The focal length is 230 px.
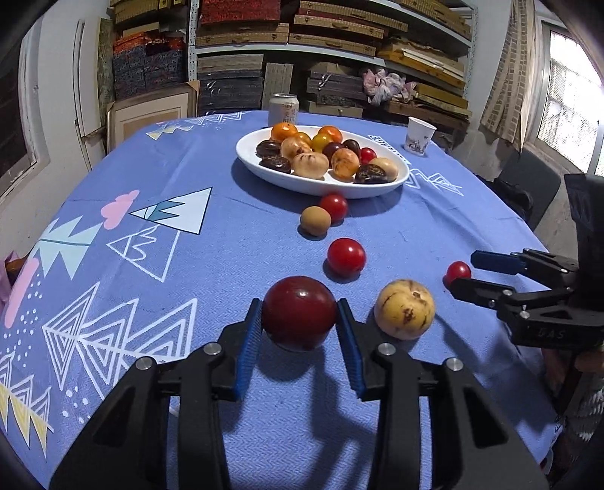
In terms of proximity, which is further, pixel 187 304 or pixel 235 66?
pixel 235 66

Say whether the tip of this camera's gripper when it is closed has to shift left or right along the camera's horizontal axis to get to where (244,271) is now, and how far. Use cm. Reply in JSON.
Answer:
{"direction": "left", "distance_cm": 4.4}

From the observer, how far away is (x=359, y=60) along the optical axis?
1.08m

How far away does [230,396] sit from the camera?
6.1 centimetres

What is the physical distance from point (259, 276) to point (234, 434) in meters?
0.12

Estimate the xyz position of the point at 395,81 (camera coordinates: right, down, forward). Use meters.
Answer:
(0.619, -1.067, 1.105)

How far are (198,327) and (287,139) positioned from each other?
0.883 ft

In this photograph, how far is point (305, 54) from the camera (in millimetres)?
1065

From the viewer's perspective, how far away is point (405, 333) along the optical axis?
12.9 centimetres

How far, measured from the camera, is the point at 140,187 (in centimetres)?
27.4

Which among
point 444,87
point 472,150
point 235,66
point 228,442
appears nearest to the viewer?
point 228,442

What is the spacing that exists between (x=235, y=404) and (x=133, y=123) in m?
1.57

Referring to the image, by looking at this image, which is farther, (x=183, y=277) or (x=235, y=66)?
(x=235, y=66)

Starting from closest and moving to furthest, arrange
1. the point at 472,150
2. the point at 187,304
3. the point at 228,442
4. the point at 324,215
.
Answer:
the point at 228,442
the point at 187,304
the point at 324,215
the point at 472,150

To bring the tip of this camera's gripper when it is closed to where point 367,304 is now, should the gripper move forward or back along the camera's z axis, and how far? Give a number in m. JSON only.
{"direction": "forward", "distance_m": 0.044}

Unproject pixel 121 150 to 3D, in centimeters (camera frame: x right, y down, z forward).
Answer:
(-40.1, -22.3, 37.8)

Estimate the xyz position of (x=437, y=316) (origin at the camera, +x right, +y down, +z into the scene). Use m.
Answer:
(0.119, 0.058, 0.168)

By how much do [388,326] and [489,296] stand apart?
7.7 cm

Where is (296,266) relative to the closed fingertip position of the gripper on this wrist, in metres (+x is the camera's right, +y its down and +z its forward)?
(-0.002, -0.020, 0.066)

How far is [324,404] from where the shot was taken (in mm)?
117

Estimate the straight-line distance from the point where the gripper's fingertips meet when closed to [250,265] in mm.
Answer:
77

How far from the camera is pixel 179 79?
1.02m

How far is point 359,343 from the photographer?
0.258ft

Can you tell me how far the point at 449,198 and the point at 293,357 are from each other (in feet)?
1.14

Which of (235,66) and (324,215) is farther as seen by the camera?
(235,66)

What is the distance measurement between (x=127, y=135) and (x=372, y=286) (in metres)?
1.58

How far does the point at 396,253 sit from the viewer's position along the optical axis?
22.1 cm
